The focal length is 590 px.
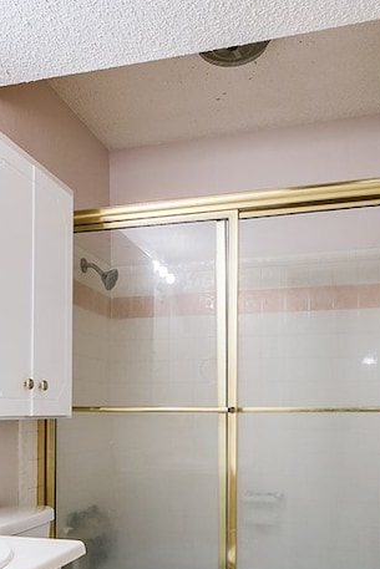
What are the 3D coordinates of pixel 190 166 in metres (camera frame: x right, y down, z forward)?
(0.00, -0.55, 3.03)

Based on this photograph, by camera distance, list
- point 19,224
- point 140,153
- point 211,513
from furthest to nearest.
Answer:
point 140,153 > point 211,513 > point 19,224

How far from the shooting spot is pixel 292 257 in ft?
7.46

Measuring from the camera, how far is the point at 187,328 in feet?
7.63

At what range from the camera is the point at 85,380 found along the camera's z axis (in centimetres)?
237

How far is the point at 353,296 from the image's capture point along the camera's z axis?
220cm

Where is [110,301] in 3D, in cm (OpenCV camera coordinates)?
(-33, 8, 243)

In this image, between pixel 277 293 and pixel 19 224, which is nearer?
pixel 19 224

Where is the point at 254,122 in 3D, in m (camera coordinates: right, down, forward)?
(0.29, -0.72, 2.89)

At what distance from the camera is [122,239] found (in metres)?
2.47

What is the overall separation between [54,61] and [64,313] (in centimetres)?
78

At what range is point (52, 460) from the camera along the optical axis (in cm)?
229

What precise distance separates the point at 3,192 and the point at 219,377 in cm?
102

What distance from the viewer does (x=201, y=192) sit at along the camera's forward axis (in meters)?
2.99

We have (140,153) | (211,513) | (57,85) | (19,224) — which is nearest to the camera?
(19,224)

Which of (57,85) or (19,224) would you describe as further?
(57,85)

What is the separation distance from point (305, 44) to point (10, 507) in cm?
202

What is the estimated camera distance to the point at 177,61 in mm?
2471

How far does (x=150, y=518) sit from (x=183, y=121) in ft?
5.87

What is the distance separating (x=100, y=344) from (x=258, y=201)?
830 millimetres

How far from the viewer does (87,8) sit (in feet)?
5.76

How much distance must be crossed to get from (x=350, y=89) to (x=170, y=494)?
182 cm

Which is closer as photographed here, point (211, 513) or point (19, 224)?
point (19, 224)
